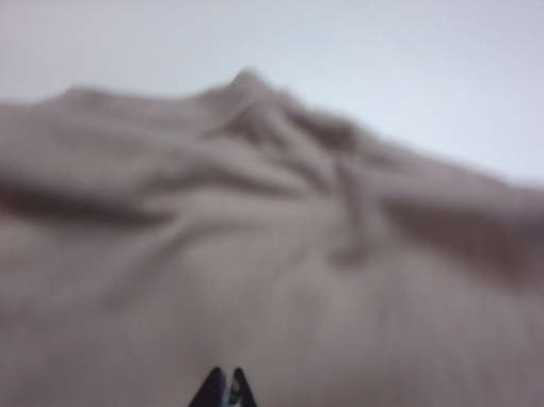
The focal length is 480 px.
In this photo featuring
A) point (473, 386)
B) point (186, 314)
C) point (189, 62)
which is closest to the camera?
point (473, 386)

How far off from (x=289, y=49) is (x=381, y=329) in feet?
0.531

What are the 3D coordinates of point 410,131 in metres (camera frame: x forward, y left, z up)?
(0.243, -0.069, 0.036)

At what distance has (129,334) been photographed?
0.255m

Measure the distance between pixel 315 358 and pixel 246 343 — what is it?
0.111ft

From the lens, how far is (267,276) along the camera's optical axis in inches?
9.52

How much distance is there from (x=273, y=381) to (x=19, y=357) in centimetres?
14.7

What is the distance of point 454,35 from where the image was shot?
0.252 meters

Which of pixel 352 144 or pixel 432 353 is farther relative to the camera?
pixel 352 144

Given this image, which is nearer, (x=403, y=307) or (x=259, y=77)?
(x=403, y=307)

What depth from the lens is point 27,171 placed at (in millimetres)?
307

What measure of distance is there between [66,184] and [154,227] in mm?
70

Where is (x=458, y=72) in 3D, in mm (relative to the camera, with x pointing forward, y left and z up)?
(245, -94, 66)

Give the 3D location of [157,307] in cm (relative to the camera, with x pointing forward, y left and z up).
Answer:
(25.5, 6.0, -5.4)

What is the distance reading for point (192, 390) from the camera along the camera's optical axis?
23.6cm

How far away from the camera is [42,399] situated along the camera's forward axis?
0.848ft

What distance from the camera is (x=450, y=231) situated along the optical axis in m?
0.222

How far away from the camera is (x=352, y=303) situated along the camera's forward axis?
8.88 inches

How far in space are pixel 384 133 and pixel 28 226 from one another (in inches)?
8.55

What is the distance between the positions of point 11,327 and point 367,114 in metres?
0.231

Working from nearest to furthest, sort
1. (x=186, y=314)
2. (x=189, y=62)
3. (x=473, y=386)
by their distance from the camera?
(x=473, y=386), (x=186, y=314), (x=189, y=62)

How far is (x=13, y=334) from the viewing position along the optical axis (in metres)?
0.276

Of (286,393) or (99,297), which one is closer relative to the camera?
(286,393)
